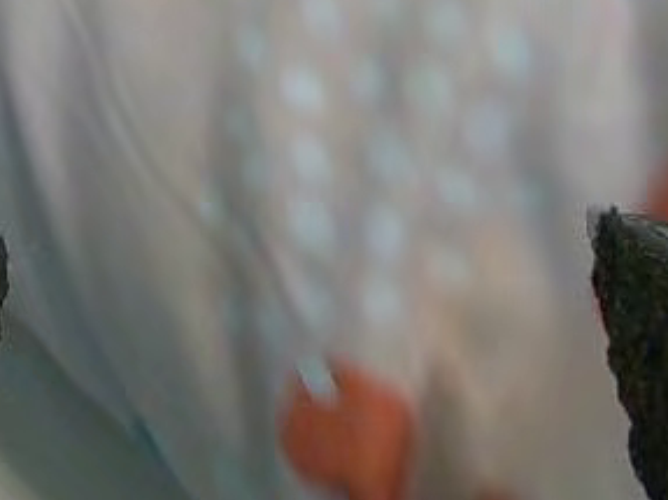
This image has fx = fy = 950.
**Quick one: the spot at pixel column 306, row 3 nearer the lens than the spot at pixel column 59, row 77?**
yes

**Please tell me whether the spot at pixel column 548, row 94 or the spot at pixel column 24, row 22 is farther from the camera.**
spot at pixel column 24, row 22

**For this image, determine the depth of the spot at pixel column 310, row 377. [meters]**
0.176

